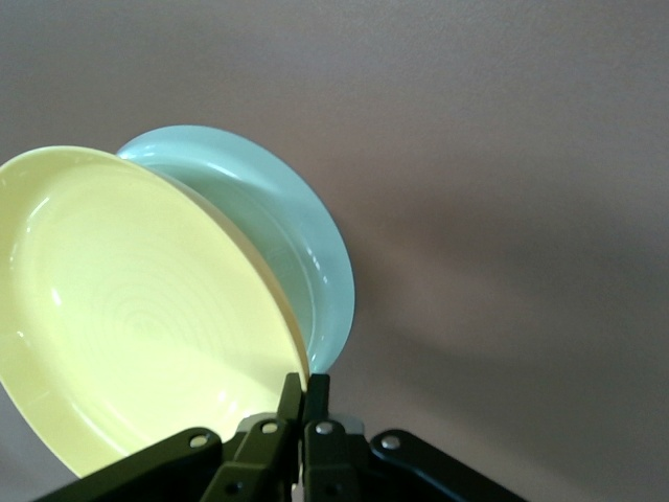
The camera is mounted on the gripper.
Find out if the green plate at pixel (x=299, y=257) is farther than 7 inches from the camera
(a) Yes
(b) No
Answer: a
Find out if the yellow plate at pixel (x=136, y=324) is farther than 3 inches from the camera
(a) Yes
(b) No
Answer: a
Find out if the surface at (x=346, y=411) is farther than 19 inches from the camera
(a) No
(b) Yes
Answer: a
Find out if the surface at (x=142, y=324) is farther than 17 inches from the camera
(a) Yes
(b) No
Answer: b
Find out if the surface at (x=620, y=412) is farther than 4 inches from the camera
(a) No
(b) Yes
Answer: b
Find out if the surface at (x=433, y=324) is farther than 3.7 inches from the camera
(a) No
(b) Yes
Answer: b
